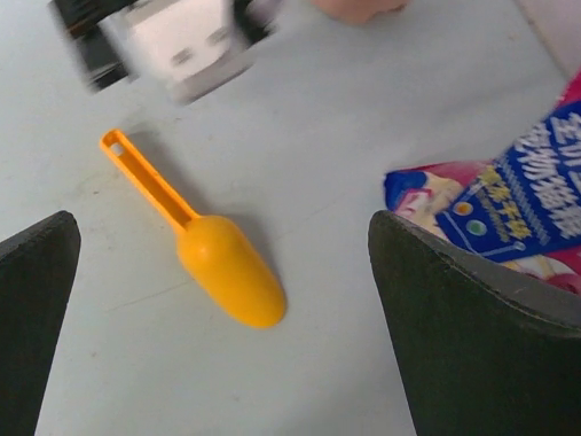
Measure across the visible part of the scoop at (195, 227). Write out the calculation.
Actual size ~ 22.7 cm
Edges: (117, 129), (273, 325)
Size in the image = sqrt((273 - 117)**2 + (325 - 129)**2) = 251 px
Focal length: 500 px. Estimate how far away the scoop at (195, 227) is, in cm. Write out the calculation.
Distance = focal length * actual size / size in the image = 500 * 22.7 / 251 = 45.2 cm
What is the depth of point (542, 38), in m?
0.636
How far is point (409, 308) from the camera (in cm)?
11.7
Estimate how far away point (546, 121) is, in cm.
33.1
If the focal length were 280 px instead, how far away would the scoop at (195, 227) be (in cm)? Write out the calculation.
Distance = focal length * actual size / size in the image = 280 * 22.7 / 251 = 25.3 cm
